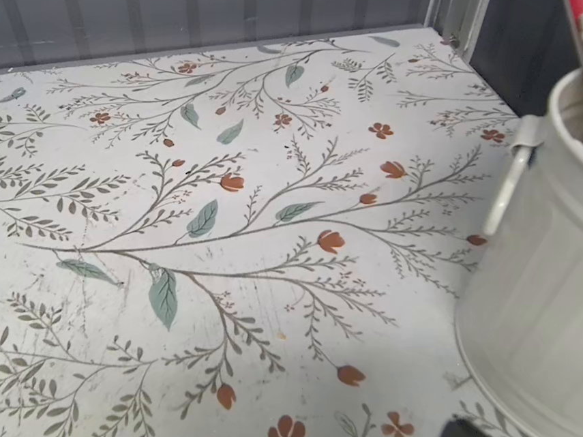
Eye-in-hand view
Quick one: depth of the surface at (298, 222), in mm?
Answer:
Maybe 281 mm.
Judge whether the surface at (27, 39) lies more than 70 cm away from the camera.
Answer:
no
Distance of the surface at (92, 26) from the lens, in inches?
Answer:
15.4 in or so.
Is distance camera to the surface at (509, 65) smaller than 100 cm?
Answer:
yes
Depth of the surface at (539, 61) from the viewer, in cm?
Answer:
37.7 cm, roughly.
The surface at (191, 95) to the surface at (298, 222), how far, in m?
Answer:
I'd say 0.153 m.
